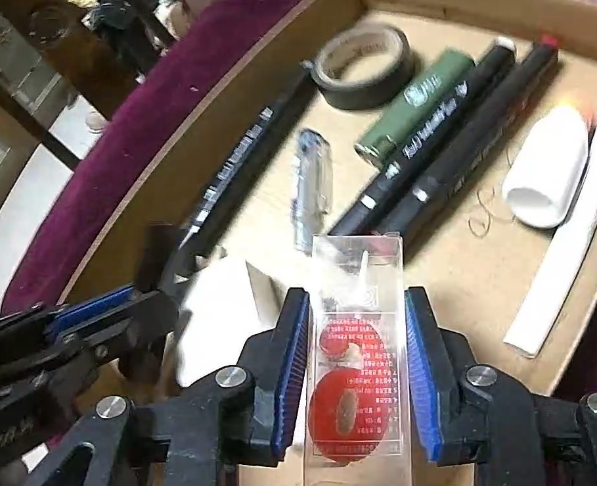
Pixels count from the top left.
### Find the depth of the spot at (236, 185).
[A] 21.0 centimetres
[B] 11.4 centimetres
A

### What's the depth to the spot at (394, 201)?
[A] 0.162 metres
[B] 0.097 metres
A

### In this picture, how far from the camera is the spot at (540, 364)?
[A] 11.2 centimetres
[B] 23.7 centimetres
A

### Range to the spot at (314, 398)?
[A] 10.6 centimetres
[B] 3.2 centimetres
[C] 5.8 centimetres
A

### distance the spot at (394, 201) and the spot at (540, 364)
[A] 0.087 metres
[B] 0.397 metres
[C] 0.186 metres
A

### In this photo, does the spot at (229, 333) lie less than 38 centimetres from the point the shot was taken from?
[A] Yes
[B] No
A

